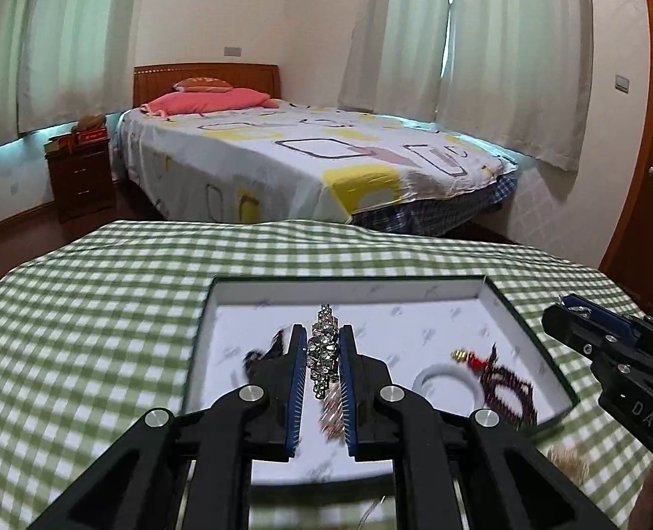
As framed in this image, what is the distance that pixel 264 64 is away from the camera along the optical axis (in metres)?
2.339

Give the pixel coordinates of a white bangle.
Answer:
(447,381)

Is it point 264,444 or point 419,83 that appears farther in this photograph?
point 419,83

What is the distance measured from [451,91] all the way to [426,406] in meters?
1.891

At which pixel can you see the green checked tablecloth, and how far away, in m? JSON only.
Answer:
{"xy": [74, 337], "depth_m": 0.239}

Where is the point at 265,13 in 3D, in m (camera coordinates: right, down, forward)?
(-0.552, -2.312, 2.067)

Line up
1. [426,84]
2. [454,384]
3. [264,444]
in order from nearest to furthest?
[264,444] → [454,384] → [426,84]

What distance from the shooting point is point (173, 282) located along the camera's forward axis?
342mm

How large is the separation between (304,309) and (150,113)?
194.7 cm

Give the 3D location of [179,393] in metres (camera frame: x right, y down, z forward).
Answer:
(-0.123, 0.108, 0.219)

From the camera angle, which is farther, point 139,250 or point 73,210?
point 73,210

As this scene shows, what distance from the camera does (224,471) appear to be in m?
0.051

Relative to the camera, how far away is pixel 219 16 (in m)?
1.816

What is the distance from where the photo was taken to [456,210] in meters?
1.011

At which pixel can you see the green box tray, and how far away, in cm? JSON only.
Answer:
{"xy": [544, 361], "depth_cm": 24.4}

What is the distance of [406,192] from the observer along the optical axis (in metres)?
0.687

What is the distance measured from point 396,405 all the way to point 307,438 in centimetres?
16.1

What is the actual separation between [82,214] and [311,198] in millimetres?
1857

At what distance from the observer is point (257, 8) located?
1989 mm

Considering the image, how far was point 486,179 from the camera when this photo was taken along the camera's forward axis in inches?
45.47
